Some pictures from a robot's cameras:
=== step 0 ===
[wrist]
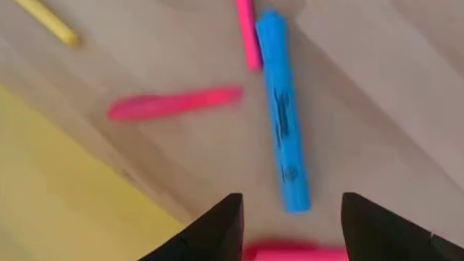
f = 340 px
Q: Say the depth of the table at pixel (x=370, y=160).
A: Somewhere near 204 millimetres.
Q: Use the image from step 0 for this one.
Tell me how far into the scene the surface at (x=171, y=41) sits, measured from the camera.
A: The surface at (x=171, y=41) sits about 224 millimetres away.
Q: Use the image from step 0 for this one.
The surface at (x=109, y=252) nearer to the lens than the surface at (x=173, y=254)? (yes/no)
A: No
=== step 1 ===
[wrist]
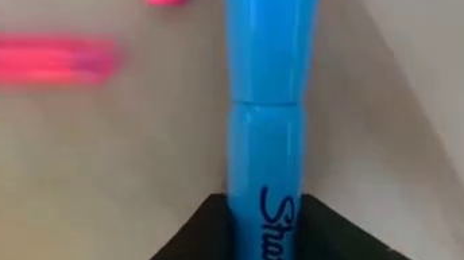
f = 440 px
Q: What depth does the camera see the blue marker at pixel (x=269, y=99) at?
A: Close to 86 millimetres.
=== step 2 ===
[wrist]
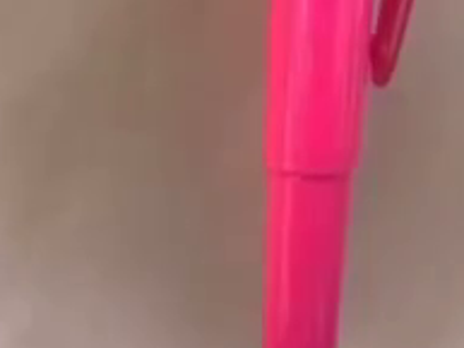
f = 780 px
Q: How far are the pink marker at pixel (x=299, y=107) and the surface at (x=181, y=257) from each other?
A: Approximately 36 millimetres.
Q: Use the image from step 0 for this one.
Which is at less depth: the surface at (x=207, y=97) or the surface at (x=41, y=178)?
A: That's the surface at (x=207, y=97).
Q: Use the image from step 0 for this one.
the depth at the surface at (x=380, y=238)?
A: I'd estimate 74 millimetres.
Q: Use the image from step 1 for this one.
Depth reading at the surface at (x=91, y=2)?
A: I'd say 97 millimetres.
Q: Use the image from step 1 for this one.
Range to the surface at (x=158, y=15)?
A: Approximately 99 millimetres.
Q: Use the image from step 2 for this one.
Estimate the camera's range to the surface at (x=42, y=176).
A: About 106 millimetres.
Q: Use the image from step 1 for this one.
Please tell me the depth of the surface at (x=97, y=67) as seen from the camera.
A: Looks like 97 millimetres.
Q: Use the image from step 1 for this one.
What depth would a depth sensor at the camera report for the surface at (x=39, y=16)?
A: Around 97 millimetres.
